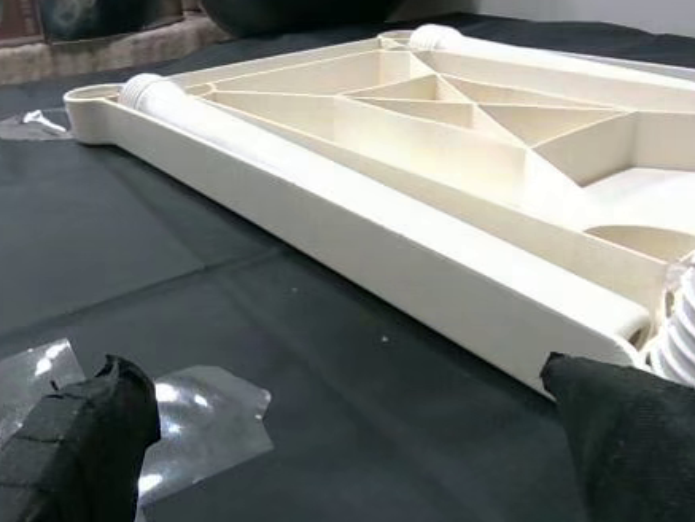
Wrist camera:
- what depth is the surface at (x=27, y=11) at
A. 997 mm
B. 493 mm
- A
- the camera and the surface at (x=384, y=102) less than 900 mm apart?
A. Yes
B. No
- A
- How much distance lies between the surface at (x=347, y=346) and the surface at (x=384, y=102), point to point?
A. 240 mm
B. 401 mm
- A
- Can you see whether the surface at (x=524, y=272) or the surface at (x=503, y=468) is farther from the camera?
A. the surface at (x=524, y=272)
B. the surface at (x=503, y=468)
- A
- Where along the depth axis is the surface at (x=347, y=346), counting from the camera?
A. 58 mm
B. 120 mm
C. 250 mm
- C
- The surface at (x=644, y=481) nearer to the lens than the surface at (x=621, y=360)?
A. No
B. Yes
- B
